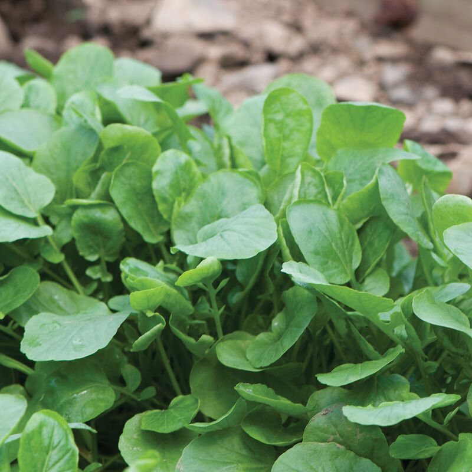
[request] Determine whether the gray stone seen at 355,89 is positioned farther from the camera than the green stem seen at 64,262. (Y/N)
[reply] Y
[request] Estimate how far from the lens the rock seen at 174,55 is.
[reply] 86.5 cm
[request] What is the Euclidean distance between the rock seen at 174,55 and the gray stone seen at 355,89?
[reply] 17.8 cm
[request] Checking: how far is the green stem seen at 64,262 from the green leaf seen at 397,410?
[reply] 16.5 cm
[request] What's the depth of the green leaf seen at 397,410 in this frame?
[reply] 33.9 cm
